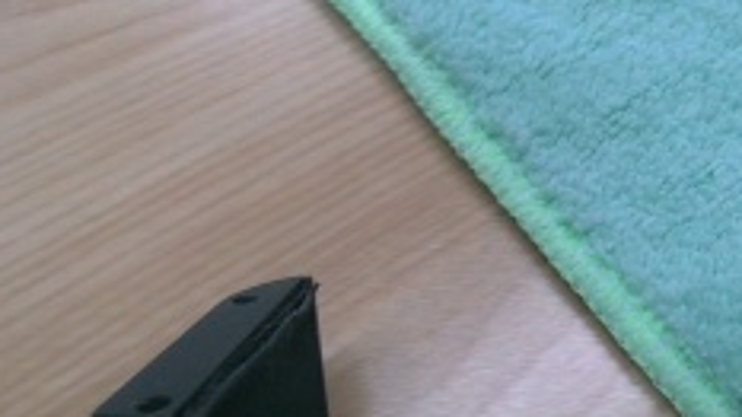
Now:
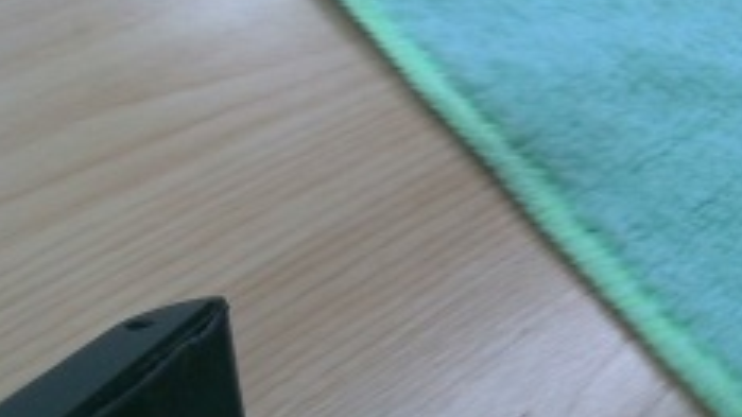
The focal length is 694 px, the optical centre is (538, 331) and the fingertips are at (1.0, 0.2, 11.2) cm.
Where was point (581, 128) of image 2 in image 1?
[488, 28]
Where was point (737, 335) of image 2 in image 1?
[638, 248]
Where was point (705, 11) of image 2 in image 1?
out of view
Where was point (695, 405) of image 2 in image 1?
[592, 321]
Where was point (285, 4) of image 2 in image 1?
out of view
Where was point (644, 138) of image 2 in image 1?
[559, 42]
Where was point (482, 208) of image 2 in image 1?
[397, 122]
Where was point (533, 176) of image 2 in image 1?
[434, 78]
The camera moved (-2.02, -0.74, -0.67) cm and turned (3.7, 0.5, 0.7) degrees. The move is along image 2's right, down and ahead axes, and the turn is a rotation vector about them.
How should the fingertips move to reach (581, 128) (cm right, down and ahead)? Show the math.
In image 1: (488, 28)
Lens distortion: small
Corrected for the turn = (488, 28) rotated by (-3.7, -0.5, -0.7) degrees = (480, 80)
Disparity in x = 480 - 581 = -101 px
Pixels from centre = 480 - 538 = -58 px
Depth = (focal length · move right - pixels from centre · move ahead) / disparity = (694 · (-2.02) - (-58) · (-0.67)) / (-101) = (-1401.88 - 38.86) / (-101) = -1440.74 / (-101) = 14.3 cm
Right of the camera = (x - centre x) · depth / focal length = (581 - 538) · 14.3 / 694 = 0.9 cm
Down from the camera = (y - centre y) · depth / focal length = (128 - 331) · 14.3 / 694 = -4.2 cm
From the fingertips = (right, down, depth) - fingertips = (0.9, -4.2, 14.3) - (1.0, 0.2, 11.2) = (-0.1, -4.4, 3.1) cm
Between the fingers? no
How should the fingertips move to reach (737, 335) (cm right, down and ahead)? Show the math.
In image 1: (638, 248)
Lens distortion: small
Corrected for the turn = (638, 248) rotated by (-3.7, -0.5, -0.7) degrees = (631, 292)
Disparity in x = 631 - 737 = -106 px
Pixels from centre = 631 - 538 = 93 px
Depth = (focal length · move right - pixels from centre · move ahead) / disparity = (694 · (-2.02) - 93 · (-0.67)) / (-106) = (-1401.88 - (-62.31)) / (-106) = -1339.57 / (-106) = 12.6 cm
Right of the camera = (x - centre x) · depth / focal length = (737 - 538) · 12.6 / 694 = 3.6 cm
Down from the camera = (y - centre y) · depth / focal length = (335 - 331) · 12.6 / 694 = 0.1 cm
From the fingertips = (right, down, depth) - fingertips = (3.6, 0.1, 12.6) - (1.0, 0.2, 11.2) = (2.6, -0.1, 1.4) cm
Between the fingers? maybe
